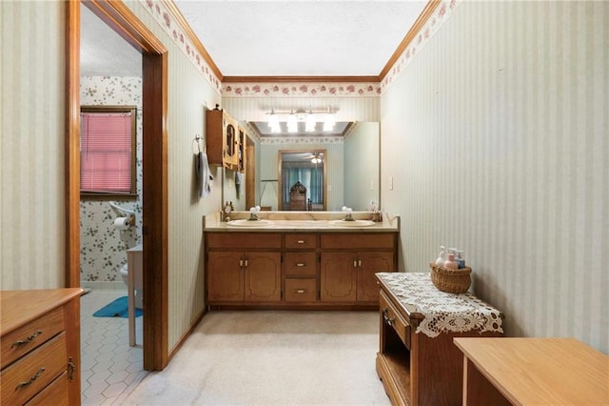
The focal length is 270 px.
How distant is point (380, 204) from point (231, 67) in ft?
7.18

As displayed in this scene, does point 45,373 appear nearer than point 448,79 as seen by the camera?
Yes

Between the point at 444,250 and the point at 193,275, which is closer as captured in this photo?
the point at 444,250

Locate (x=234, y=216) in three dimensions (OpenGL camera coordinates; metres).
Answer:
(-0.81, -0.16, -3.19)

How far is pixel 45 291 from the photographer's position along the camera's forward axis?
0.88m

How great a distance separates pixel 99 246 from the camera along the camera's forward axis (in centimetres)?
324

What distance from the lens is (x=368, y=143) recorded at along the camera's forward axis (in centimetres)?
318

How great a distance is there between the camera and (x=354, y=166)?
321cm

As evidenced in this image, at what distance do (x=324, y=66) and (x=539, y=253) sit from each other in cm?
247

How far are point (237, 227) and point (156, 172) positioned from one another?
1055mm

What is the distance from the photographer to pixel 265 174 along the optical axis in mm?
3242

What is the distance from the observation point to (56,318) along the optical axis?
82cm

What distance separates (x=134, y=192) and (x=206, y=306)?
5.26 ft

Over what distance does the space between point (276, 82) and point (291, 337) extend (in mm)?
2647

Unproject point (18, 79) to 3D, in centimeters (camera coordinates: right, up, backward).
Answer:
(-98, 42, -94)

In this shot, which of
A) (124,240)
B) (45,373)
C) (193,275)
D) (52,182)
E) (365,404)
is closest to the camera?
(45,373)

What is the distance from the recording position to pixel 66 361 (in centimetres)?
87

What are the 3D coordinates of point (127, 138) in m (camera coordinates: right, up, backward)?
(-2.07, 0.75, -3.22)

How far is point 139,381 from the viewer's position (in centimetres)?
173

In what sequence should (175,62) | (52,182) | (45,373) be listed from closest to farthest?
(45,373) < (52,182) < (175,62)

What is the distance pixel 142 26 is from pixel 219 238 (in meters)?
1.76

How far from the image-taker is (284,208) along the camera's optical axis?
323 centimetres

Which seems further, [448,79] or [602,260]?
[448,79]
